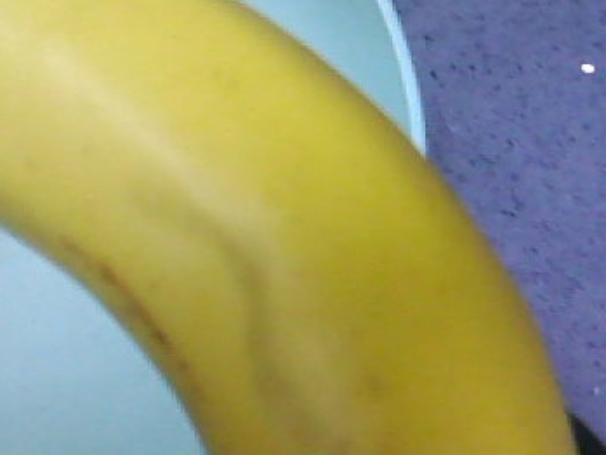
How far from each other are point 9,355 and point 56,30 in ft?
0.643

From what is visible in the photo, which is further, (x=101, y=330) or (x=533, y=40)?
(x=533, y=40)

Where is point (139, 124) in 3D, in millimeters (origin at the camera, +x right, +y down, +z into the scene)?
(-14, -9, 74)

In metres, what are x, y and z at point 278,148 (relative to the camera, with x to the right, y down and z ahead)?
(-0.002, -0.007, 0.075)

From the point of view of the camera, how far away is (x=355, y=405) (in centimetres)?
7.1

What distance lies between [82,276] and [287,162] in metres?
0.022

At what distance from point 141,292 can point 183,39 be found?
23mm

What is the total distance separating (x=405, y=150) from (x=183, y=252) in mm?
23

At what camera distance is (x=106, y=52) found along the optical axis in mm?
76

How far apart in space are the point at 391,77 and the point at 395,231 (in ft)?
0.485

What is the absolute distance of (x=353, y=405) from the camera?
71 mm

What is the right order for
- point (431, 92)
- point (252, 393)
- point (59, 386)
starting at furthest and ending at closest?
point (431, 92) > point (59, 386) > point (252, 393)

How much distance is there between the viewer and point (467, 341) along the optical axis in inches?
2.96

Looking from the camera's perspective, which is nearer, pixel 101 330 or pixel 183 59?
pixel 183 59

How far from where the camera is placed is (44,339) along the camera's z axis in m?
0.258

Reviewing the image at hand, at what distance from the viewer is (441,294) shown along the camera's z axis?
0.075 metres

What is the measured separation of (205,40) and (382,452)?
0.039m

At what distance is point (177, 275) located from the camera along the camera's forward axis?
74 millimetres

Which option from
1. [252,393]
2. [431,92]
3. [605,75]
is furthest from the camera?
[605,75]

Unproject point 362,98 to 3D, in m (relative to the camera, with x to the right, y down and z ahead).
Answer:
(0.006, -0.013, 0.083)

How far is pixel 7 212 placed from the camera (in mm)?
80

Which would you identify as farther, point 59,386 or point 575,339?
point 575,339

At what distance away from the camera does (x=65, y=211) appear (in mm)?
77
